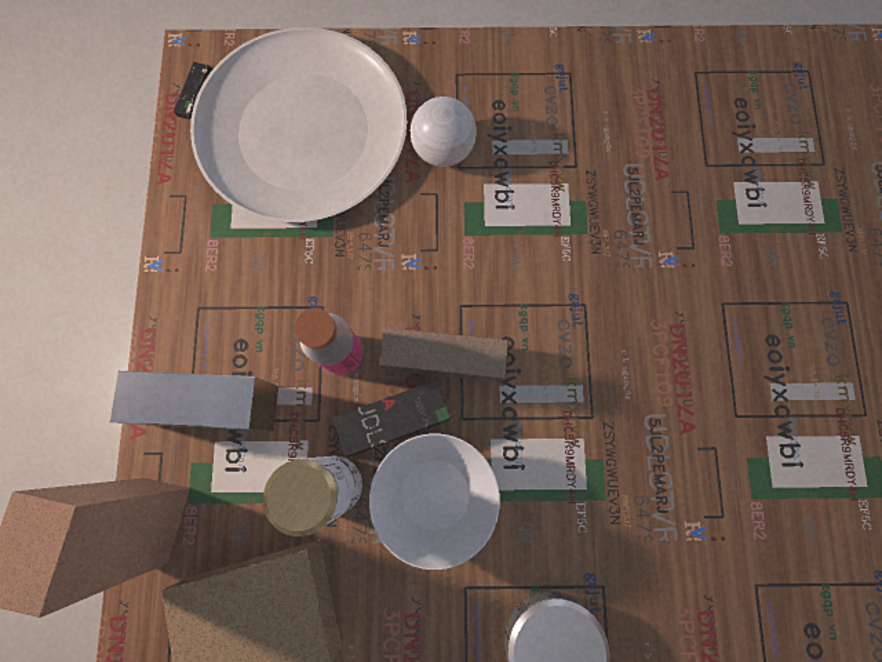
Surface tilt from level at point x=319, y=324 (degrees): 0
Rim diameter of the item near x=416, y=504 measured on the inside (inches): 4.3
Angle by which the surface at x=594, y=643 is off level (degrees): 1
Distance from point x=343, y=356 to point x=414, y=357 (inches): 3.0
